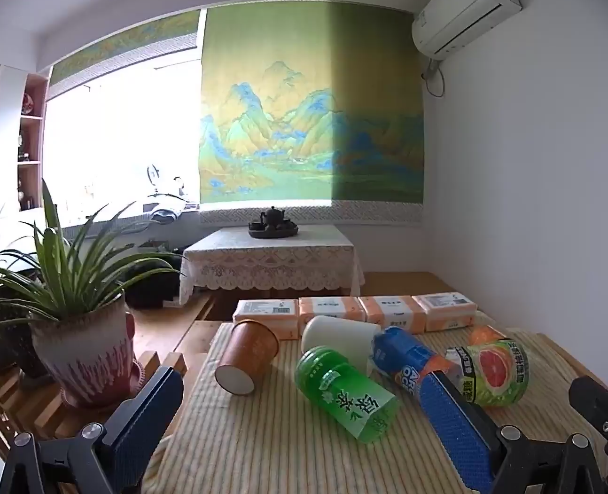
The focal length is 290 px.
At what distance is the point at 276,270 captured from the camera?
1.184m

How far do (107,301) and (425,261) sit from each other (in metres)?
1.973

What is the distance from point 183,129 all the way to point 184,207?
102.2 centimetres

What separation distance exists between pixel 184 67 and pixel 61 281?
2828mm

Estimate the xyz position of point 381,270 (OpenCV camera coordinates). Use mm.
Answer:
(538, 159, 1949)

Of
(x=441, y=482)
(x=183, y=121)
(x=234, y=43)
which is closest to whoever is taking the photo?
(x=441, y=482)

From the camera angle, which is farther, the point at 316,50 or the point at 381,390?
the point at 316,50

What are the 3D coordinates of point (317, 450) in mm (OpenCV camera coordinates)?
(14, 208, 244)

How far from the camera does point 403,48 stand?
1622 millimetres

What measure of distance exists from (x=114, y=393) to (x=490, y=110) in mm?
1736

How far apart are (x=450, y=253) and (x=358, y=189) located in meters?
0.715

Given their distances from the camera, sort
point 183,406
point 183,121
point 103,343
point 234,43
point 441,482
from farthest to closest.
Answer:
point 183,121, point 234,43, point 183,406, point 103,343, point 441,482

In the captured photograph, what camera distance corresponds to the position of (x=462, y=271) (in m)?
1.509

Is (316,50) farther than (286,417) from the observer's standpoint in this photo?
Yes

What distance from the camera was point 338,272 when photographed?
1185 mm

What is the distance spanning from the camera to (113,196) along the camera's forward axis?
8.116 ft

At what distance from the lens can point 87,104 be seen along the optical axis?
7.333ft

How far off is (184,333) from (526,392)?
118.2 cm

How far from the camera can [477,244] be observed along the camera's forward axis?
1.370 m

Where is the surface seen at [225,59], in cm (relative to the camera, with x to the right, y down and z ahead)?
(-51.9, -129.0, 161.3)

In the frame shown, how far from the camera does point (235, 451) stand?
0.238 m

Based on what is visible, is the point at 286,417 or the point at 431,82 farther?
the point at 431,82

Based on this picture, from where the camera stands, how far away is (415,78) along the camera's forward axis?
1672mm
